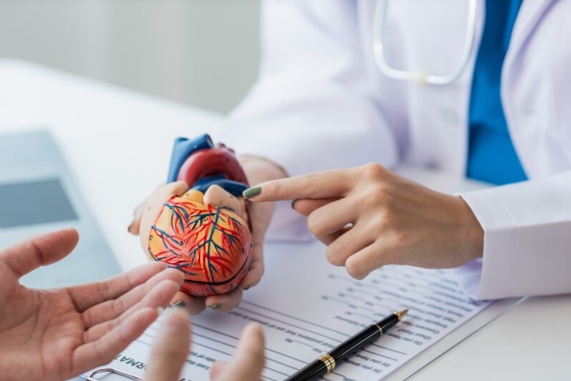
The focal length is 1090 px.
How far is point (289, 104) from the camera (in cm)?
107.5
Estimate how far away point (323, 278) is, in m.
0.896
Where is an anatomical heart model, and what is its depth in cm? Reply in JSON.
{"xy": [203, 223], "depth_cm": 77.6}
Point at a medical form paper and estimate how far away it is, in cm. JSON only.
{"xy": [317, 328], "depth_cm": 81.5}
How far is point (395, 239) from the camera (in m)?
0.816
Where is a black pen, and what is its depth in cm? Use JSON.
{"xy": [331, 358], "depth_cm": 76.0}
